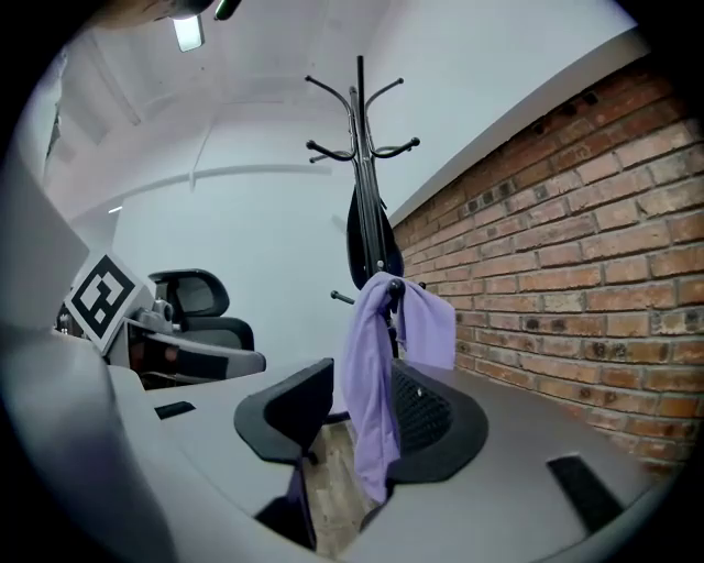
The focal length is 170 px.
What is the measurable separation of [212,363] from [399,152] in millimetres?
467

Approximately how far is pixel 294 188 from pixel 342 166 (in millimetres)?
486

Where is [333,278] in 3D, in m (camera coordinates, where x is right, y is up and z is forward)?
(-0.163, 0.009, 1.218)

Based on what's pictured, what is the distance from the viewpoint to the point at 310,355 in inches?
43.55

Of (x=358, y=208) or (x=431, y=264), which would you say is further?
(x=431, y=264)

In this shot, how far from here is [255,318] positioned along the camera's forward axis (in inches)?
40.51

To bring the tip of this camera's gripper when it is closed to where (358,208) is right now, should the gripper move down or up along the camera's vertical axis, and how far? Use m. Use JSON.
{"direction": "up", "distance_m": 0.222}

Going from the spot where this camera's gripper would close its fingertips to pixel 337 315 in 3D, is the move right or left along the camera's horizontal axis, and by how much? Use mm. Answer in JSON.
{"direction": "left", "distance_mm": 129}

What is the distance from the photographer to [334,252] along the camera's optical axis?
4.100ft

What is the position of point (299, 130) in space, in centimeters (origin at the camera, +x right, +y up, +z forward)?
(-53.8, 143.8, 122.6)

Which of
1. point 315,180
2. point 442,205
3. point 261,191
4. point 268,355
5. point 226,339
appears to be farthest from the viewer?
point 315,180

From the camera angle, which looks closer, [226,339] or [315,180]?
[226,339]

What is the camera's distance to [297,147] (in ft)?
3.99

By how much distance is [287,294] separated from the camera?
1.11 meters

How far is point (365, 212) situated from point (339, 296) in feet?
0.67

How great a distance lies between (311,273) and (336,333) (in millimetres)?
475

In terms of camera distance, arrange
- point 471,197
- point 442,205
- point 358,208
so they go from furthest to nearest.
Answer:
point 442,205, point 471,197, point 358,208

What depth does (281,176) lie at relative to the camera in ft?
3.87

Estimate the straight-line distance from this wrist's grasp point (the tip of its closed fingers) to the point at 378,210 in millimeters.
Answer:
308

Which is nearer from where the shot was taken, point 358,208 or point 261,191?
point 358,208

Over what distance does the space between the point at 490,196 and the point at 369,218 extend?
1.462 feet

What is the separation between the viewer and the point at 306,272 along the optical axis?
3.845 ft

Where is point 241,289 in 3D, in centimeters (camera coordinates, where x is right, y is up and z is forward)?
(-79.9, -6.8, 102.6)

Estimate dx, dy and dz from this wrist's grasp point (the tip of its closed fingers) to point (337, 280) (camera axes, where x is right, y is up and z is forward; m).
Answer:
(-0.131, 0.046, 1.115)

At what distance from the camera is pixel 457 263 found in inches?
23.52

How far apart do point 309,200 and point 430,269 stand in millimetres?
1054

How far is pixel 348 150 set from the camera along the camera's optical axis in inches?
53.16
